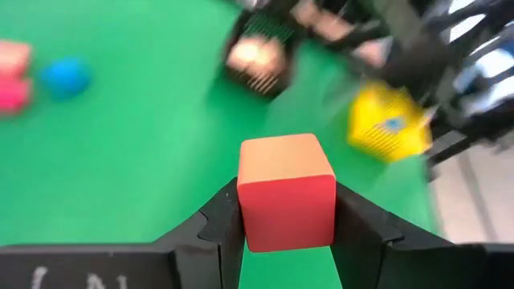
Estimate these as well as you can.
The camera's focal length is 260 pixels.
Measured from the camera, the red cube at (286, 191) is 8 cm away.
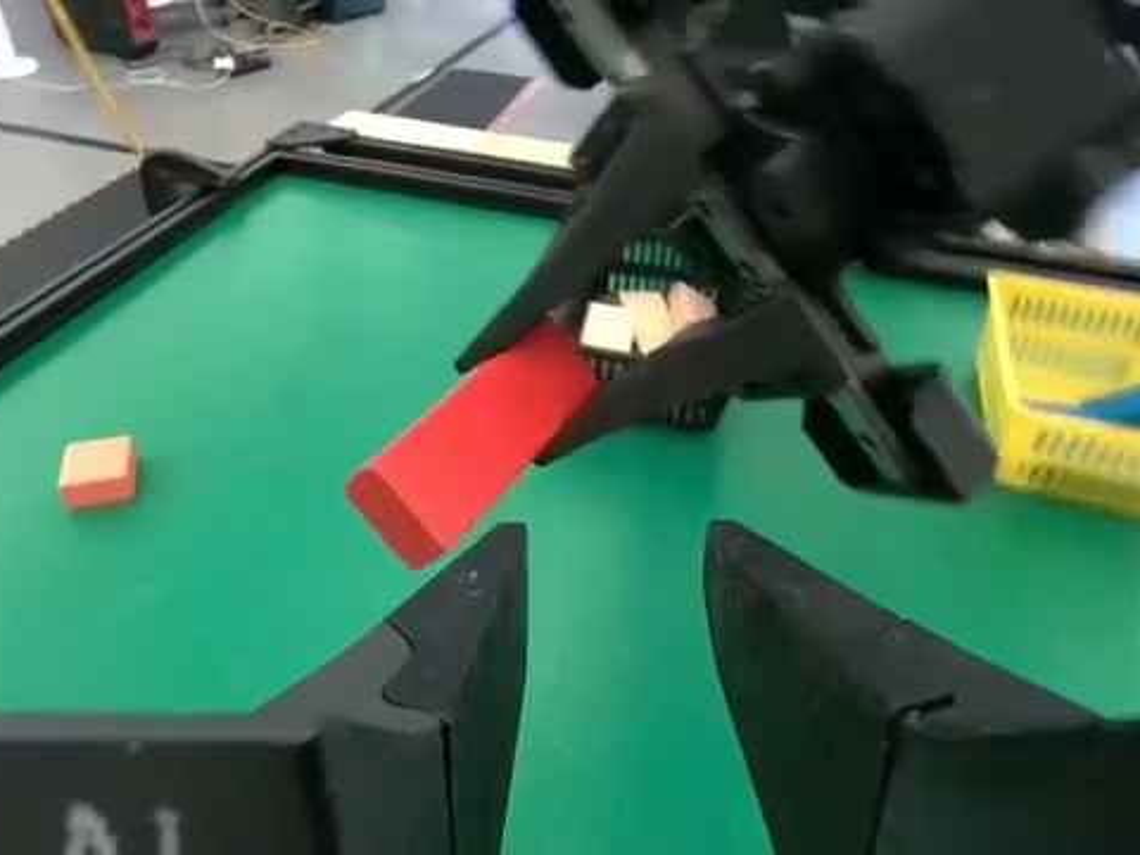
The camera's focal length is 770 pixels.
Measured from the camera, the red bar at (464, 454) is 17 cm away.
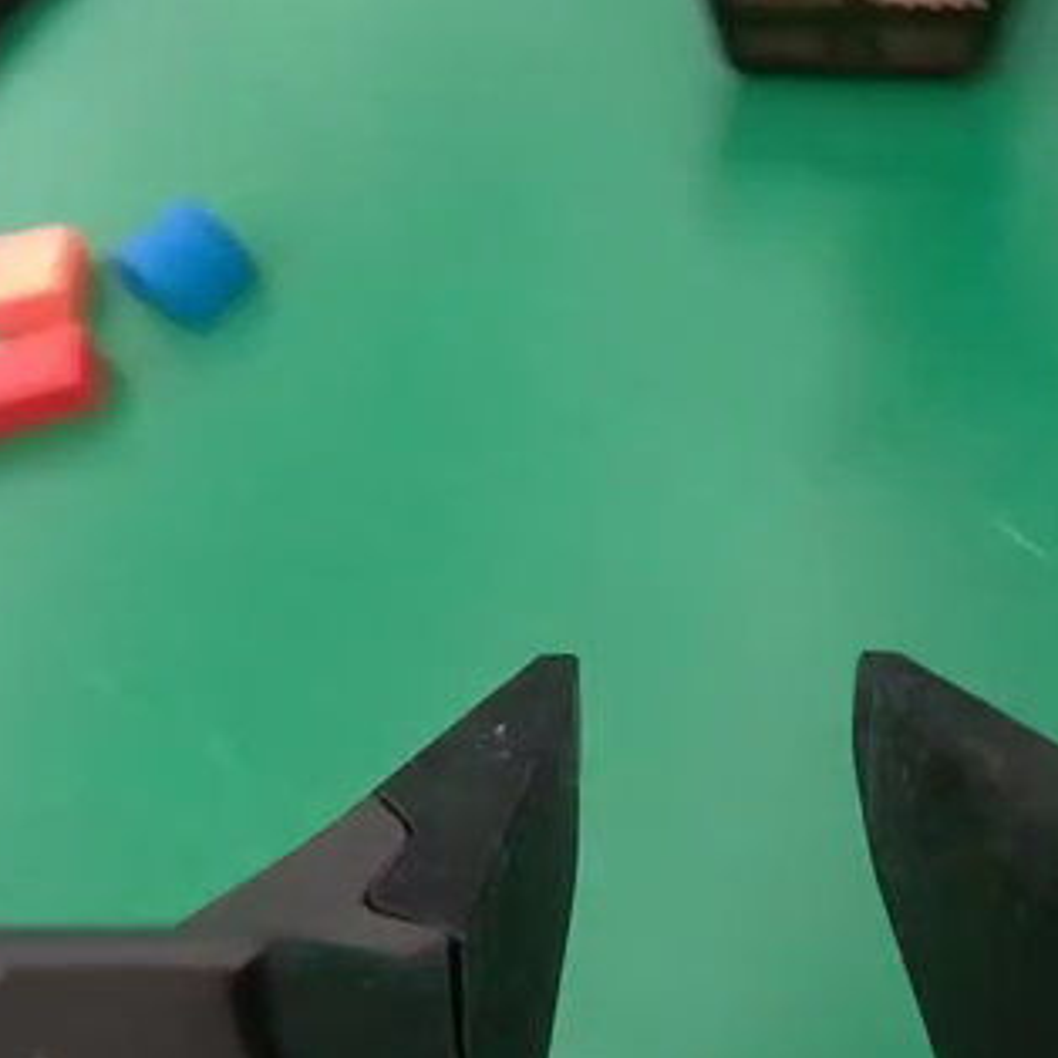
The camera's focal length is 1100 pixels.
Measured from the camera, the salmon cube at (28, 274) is 34 cm away.
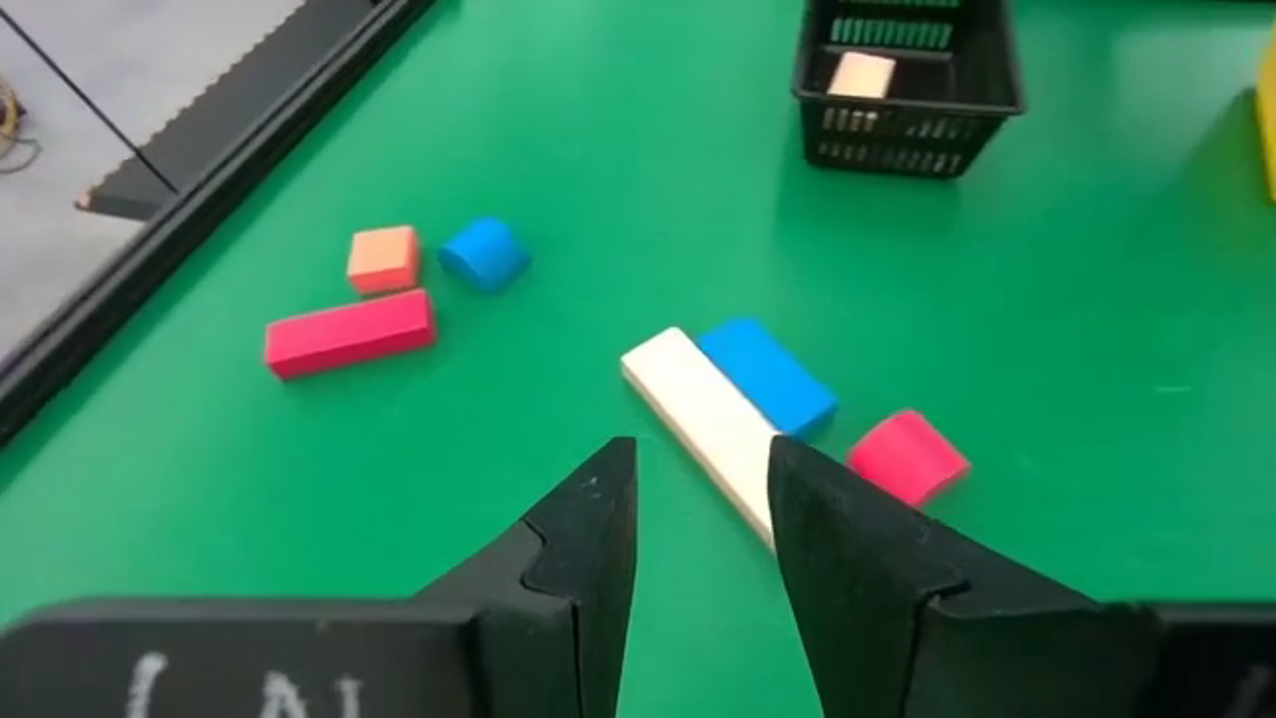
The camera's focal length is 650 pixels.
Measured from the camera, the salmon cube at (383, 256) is 33 cm away.
